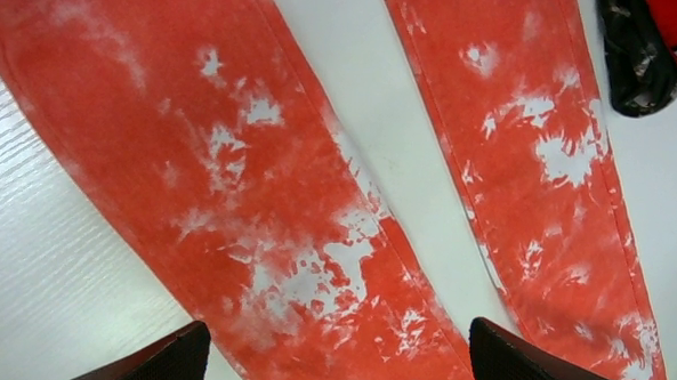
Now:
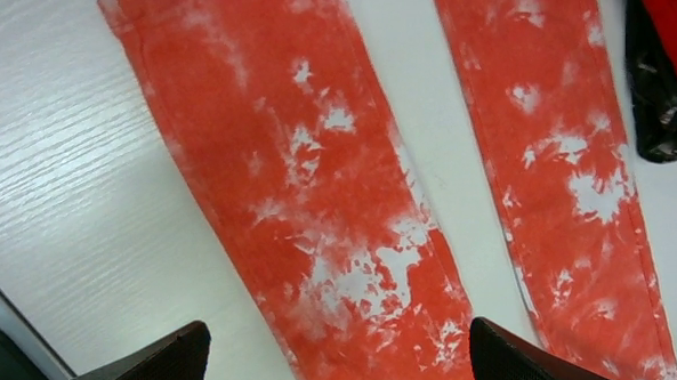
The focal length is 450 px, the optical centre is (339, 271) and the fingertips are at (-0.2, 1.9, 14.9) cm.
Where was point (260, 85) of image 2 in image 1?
[162, 84]
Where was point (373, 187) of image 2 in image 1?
[312, 182]
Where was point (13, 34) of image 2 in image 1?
out of view
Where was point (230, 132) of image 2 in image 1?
[134, 143]
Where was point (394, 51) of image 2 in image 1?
[321, 24]
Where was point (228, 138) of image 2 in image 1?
[133, 149]
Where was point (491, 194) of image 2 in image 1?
[448, 171]
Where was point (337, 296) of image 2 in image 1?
[284, 301]
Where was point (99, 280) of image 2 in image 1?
[12, 319]
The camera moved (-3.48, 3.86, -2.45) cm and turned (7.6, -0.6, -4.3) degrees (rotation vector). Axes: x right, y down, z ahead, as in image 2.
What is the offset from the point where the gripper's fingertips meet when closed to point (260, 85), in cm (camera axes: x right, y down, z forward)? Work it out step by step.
Match in image 1: (162, 84)
Lens distortion: small
Corrected for the turn = (162, 84) rotated by (-7.6, 0.6, 4.3) degrees = (187, 140)
Shift in x = 187 − 260 = -73 px
Pixels from centre = 187 − 339 = -152 px
Depth = (focal length × move right − pixels from centre × move ahead) / shift = (450 × (-3.48) − (-152) × (-2.45)) / (-73) = (-1566 − 372.4) / (-73) = -1938.4 / (-73) = 26.6 cm
Right of the camera = (x − centre x) × depth / focal length = (260 − 339) × 26.6 / 450 = -4.7 cm
Down from the camera = (y − centre y) × depth / focal length = (85 − 271) × 26.6 / 450 = -11.0 cm
Offset = (right, down, depth) − fingertips = (-4.7, -11.0, 26.6) − (-0.2, 1.9, 14.9) = (-4.5, -12.9, 11.7) cm
If I closed now, would that point be between the fingertips? no
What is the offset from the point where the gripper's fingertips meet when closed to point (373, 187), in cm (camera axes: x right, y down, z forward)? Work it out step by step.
Match in image 1: (312, 182)
Lens distortion: small
Corrected for the turn = (312, 182) rotated by (-7.6, 0.6, 4.3) degrees = (322, 241)
Shift in y = 241 − 187 = 54 px
Pixels from centre = 241 − 271 = -30 px
Depth = (focal length × move down − pixels from centre × move ahead) / shift = (450 × 3.86 − (-30) × (-2.45)) / 54 = (1737 − 73.5) / 54 = 1663.5 / 54 = 30.8 cm
Right of the camera = (x − centre x) × depth / focal length = (373 − 339) × 30.8 / 450 = 2.3 cm
Down from the camera = (y − centre y) × depth / focal length = (187 − 271) × 30.8 / 450 = -5.7 cm
Offset = (right, down, depth) − fingertips = (2.3, -5.7, 30.8) − (-0.2, 1.9, 14.9) = (2.5, -7.6, 15.9) cm
If I closed now, would that point be between the fingertips? no
